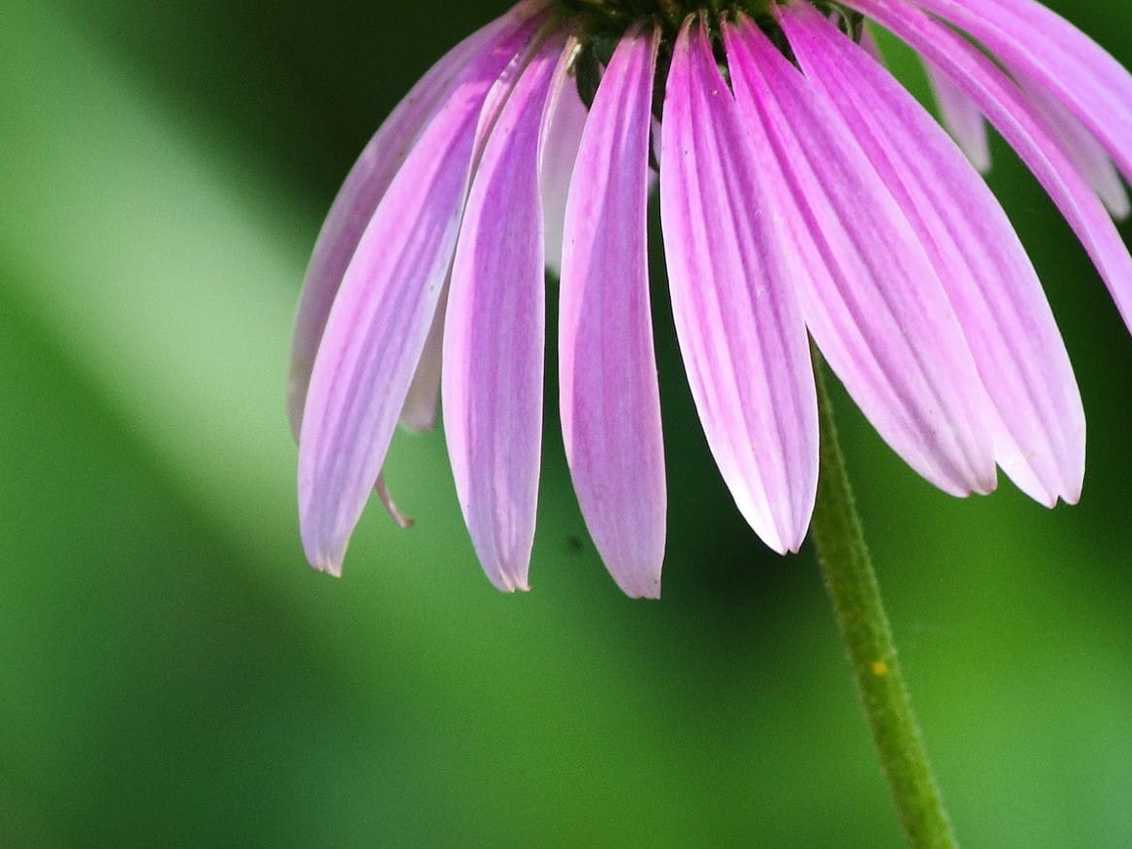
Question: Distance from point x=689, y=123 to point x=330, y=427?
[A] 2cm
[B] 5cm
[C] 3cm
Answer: [C]

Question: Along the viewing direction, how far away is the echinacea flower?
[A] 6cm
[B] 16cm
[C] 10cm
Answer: [B]

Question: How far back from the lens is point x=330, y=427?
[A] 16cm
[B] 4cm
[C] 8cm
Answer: [A]

